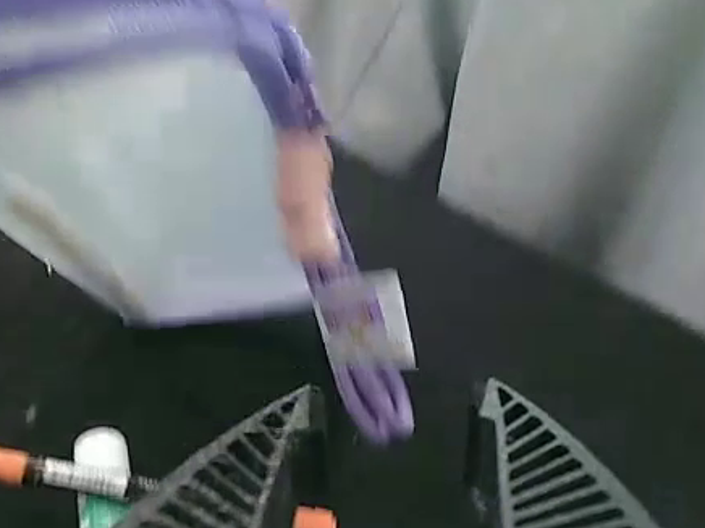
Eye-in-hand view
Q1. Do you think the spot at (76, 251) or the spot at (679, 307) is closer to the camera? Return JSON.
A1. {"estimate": "spot at (76, 251)"}

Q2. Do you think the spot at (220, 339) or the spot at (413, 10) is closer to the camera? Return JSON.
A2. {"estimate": "spot at (220, 339)"}

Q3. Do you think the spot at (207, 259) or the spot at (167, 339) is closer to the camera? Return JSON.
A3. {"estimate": "spot at (207, 259)"}

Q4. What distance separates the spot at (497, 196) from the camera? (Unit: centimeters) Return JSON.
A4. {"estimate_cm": 73.1}

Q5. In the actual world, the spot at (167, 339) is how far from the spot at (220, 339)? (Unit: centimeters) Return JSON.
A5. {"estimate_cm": 2.7}

